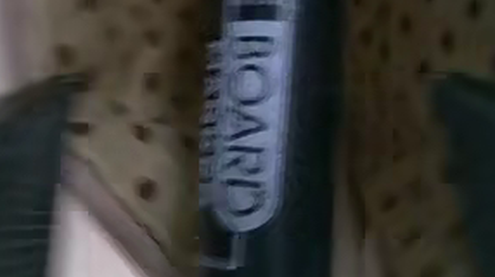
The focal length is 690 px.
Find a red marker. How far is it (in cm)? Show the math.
Position in the image: (269, 61)
Endpoints: (222, 23), (343, 29)
Apparent span = sqrt((343 - 222)**2 + (29 - 23)**2) = 121 px
Actual span ~ 2.1 cm
Distance from the camera = focal length * actual span / apparent span = 690 * 2.1 / 121 = 12.0 cm
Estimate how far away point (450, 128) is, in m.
0.10
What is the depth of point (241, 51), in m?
0.12
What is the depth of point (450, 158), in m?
0.10
